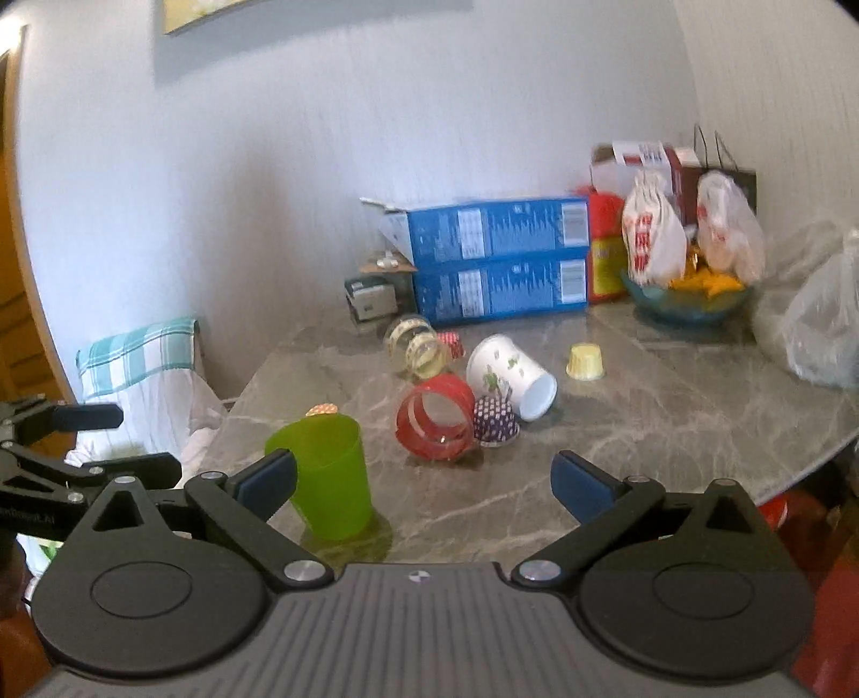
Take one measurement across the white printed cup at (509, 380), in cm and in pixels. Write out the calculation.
Actual span: about 10.1 cm
Opposite edges: (474, 350), (545, 412)
Span in the image = sqrt((545 - 474)^2 + (412 - 350)^2) = 94 px
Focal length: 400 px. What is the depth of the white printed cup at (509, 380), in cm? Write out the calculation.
Distance = focal length * actual span / span in the image = 400 * 10.1 / 94 = 43.0 cm
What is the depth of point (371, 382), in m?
0.547
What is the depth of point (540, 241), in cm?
64.6
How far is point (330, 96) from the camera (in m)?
0.748
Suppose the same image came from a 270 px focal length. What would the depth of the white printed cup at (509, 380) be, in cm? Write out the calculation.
Distance = focal length * actual span / span in the image = 270 * 10.1 / 94 = 29.0 cm
